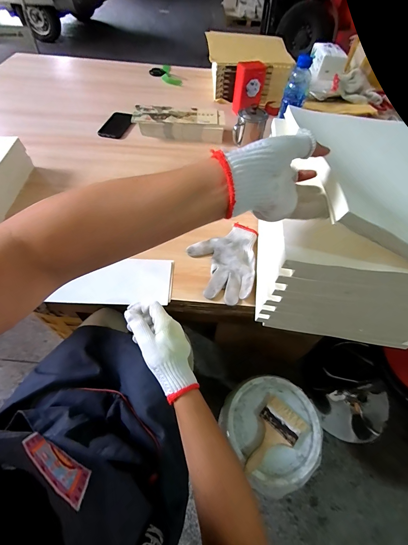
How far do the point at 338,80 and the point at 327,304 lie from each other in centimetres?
98.7

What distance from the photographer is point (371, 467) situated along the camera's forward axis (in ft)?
3.526

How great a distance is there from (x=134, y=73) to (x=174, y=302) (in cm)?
105.7

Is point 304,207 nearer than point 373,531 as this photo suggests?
Yes

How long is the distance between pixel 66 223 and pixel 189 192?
112mm

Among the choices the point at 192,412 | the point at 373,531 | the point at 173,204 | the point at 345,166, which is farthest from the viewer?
the point at 373,531

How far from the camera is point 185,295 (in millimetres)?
501

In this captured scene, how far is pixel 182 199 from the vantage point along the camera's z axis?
241 millimetres

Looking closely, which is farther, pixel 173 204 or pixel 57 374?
pixel 57 374

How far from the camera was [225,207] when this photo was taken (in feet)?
0.825

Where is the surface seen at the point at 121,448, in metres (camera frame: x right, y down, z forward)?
(-0.137, 0.290, 0.419)

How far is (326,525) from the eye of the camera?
0.936 meters

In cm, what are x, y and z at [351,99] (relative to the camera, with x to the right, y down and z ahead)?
(54.9, -64.4, 94.4)

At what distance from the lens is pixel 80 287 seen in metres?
0.491

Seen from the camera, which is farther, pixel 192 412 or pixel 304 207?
pixel 192 412

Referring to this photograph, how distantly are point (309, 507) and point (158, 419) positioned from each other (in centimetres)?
90.1

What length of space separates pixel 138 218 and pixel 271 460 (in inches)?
28.26

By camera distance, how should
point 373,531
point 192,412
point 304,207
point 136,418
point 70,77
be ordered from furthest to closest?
1. point 70,77
2. point 373,531
3. point 136,418
4. point 192,412
5. point 304,207

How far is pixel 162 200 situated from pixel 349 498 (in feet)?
4.313

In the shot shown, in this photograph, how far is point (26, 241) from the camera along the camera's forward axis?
8.32 inches

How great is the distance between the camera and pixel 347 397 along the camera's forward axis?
1101 millimetres

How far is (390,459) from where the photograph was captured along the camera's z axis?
3.527ft

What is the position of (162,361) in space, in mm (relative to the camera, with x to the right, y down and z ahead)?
(-59, 125, 356)
